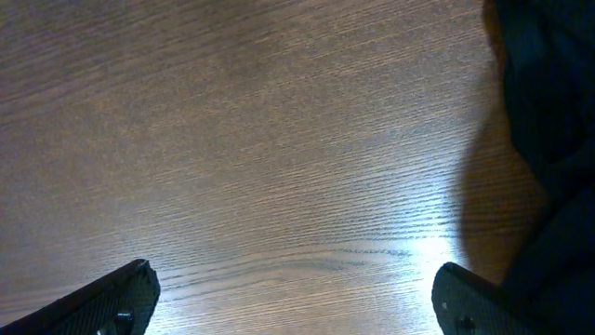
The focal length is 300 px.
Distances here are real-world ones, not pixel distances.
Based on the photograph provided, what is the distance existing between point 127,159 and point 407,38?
20.7 centimetres

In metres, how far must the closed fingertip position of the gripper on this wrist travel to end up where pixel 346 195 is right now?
0.123

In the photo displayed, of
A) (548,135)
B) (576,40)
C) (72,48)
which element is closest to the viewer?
(576,40)

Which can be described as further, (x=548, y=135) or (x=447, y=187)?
(x=447, y=187)

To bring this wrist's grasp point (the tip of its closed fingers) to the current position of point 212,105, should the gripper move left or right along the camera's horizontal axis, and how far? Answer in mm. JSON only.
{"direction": "left", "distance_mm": 55}

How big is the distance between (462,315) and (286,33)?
171mm

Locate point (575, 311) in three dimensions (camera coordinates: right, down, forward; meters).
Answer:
(0.144, 0.074, 0.154)

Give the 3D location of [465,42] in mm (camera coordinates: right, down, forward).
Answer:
(103, -75, 180)

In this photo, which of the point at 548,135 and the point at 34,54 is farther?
the point at 34,54

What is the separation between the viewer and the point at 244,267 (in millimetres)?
233

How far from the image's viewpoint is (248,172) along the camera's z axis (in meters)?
0.213

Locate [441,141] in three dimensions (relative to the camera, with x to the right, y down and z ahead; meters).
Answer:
(0.096, -0.016, 0.196)

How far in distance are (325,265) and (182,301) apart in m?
0.123

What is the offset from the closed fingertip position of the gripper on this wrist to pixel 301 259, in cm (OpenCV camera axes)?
(0.5, 3.5, 13.2)

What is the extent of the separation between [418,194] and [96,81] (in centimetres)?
23.5

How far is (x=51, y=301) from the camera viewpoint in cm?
25.9

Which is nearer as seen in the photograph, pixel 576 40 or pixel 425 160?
pixel 576 40

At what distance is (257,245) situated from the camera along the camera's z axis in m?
0.227

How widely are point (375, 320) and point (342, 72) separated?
0.621 feet

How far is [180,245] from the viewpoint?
23.3cm

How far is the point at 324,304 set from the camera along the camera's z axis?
0.236 metres

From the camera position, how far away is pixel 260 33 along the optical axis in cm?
18.9

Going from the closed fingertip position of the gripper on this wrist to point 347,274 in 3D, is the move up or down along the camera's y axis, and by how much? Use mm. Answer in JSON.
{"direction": "down", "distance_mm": 47}

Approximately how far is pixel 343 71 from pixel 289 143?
0.058 metres

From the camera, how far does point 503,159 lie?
0.643 ft

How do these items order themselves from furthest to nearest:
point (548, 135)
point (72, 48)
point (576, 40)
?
point (72, 48)
point (548, 135)
point (576, 40)

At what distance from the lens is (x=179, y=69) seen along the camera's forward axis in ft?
0.651
